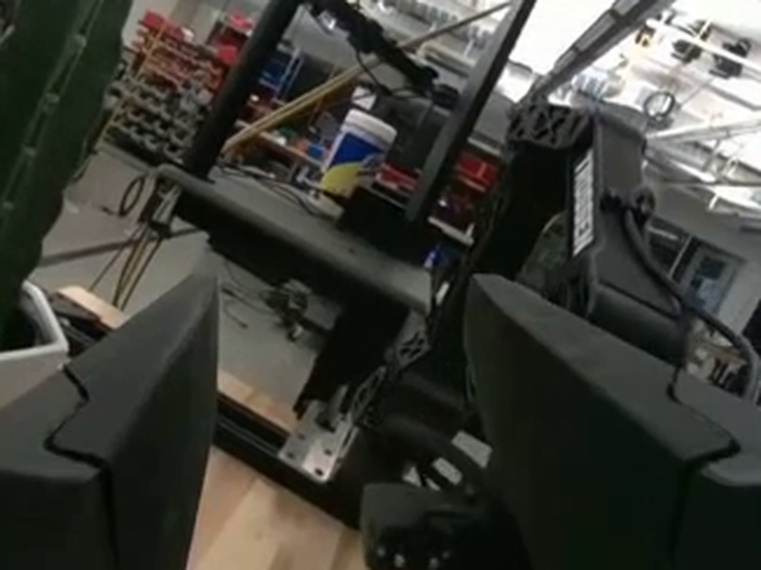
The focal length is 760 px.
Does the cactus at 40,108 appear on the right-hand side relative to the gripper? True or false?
false
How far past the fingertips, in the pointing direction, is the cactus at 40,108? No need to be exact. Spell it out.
two hundred eighty-four millimetres
